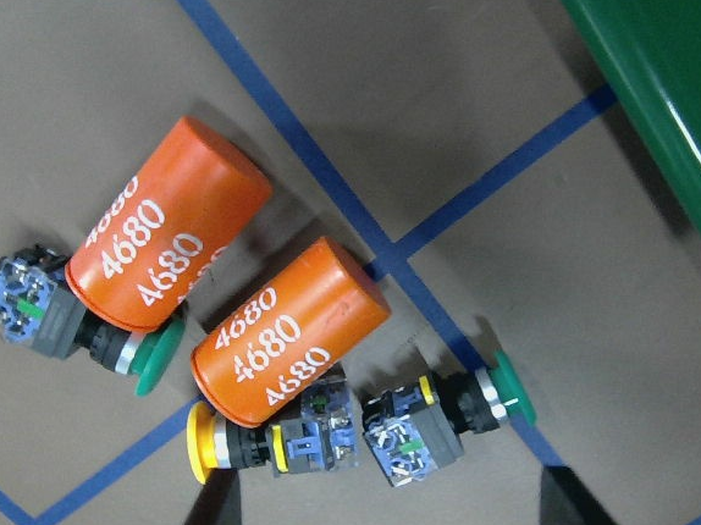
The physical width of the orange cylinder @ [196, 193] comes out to 44 mm.
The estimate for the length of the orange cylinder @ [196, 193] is 86 mm.
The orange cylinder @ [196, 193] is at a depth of 212 mm.
